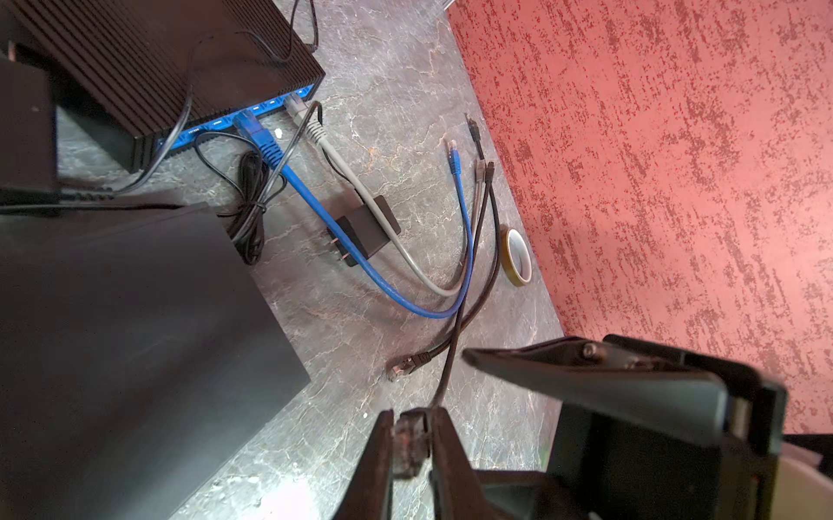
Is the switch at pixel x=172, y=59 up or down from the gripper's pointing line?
The gripper should go up.
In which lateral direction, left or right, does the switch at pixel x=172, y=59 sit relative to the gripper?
Left, that's it.
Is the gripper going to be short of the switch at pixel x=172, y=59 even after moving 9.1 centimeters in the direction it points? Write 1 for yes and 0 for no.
1
